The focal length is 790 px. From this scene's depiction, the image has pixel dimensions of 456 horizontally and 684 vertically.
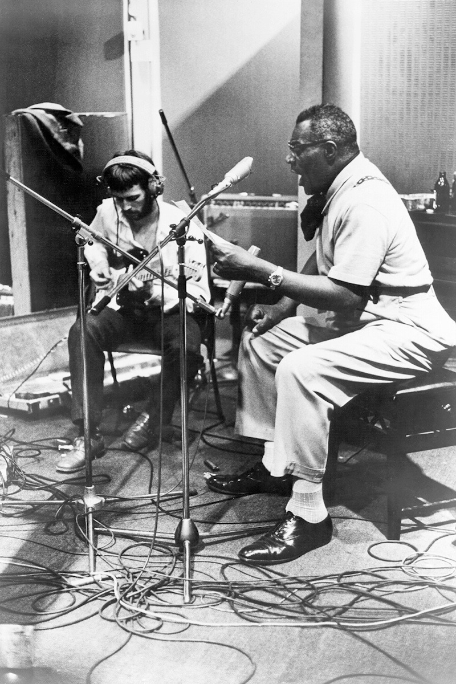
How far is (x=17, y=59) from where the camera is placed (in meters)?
4.48

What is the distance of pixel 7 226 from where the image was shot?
4652 mm

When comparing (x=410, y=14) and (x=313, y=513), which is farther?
(x=410, y=14)

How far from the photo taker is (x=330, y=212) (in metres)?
3.02

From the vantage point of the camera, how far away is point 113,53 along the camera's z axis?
16.8 feet

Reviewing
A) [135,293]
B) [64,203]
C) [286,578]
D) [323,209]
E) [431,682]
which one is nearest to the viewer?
[431,682]

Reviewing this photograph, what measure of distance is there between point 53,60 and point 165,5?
3.39 ft

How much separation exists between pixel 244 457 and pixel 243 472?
0.31m

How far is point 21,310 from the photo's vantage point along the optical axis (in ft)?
15.5

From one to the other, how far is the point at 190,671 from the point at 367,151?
3310mm

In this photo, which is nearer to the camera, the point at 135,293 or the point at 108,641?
the point at 108,641

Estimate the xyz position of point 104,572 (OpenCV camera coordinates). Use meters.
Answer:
(-0.41, 0.77, 2.63)

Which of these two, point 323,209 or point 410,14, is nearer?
point 323,209

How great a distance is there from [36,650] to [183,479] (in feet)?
2.11

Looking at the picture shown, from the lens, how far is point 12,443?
397 centimetres

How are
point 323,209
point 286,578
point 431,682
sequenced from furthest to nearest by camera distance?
point 323,209
point 286,578
point 431,682

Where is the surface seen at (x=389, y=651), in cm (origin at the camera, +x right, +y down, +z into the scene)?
(45, 86, 219)

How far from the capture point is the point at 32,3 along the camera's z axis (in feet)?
15.0

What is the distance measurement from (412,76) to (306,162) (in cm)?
169

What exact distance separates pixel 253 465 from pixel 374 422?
80 cm

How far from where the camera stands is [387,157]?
457 centimetres

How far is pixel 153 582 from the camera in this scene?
2.58m

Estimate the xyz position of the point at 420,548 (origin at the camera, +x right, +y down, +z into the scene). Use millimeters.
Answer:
(692, 742, 2820)
